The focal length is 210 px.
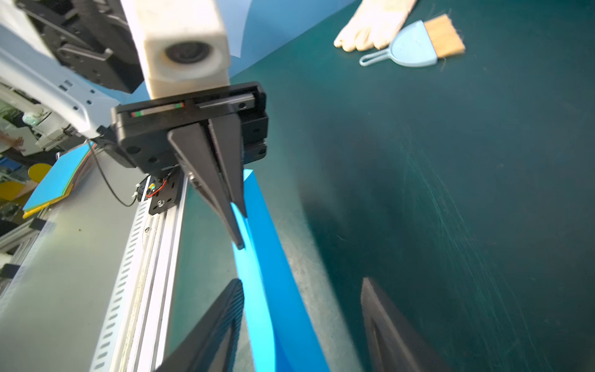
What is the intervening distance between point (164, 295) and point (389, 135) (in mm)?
418

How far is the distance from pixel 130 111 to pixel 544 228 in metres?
0.354

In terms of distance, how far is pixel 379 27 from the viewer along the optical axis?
1.534ft

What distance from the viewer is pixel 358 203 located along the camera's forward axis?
0.913ft

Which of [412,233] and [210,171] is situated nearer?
[210,171]

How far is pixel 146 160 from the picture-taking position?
0.153 metres

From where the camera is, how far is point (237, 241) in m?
0.133

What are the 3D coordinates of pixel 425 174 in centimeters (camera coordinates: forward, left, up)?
(26.4, -16.3, 0.3)

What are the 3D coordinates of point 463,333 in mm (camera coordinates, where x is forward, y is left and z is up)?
(179, -143, -126)

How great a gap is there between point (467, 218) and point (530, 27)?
1.065 ft

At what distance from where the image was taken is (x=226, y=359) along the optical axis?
8.2 cm

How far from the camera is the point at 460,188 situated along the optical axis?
0.240 metres

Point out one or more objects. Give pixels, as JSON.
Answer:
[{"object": "paper", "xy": [263, 257]}]

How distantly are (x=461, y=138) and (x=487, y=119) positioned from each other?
0.040m

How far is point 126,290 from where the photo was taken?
361 millimetres

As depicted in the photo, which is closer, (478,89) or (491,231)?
(491,231)

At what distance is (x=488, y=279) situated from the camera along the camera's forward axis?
0.191 metres

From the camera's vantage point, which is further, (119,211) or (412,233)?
(119,211)
